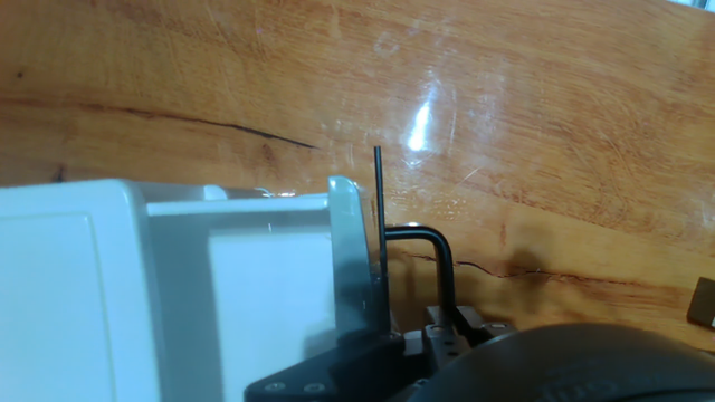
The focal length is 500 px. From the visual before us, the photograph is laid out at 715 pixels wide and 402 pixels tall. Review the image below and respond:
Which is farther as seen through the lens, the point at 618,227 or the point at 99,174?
the point at 99,174

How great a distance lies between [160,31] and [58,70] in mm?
84

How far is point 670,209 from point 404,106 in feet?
0.664

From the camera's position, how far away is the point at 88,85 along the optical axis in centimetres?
38.4

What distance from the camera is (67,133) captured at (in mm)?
386

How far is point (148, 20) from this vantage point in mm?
381

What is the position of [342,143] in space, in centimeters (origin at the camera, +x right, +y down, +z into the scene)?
(-1.6, -4.4, 37.4)

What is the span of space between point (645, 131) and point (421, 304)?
201mm

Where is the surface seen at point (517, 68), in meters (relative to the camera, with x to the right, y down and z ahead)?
(0.110, -0.097, 0.365)

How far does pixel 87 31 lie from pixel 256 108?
142 mm

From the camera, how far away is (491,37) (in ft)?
1.200

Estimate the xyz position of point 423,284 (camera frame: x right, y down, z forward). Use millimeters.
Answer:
(44, 60, 372)

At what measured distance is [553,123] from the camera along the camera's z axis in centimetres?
36.4

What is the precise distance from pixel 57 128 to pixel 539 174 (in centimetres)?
36.2

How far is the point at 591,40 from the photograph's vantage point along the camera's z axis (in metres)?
0.362

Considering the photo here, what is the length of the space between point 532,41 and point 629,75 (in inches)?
2.84

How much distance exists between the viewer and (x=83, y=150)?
386mm

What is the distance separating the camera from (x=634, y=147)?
361 millimetres

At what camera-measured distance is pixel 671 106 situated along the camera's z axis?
35.9 cm
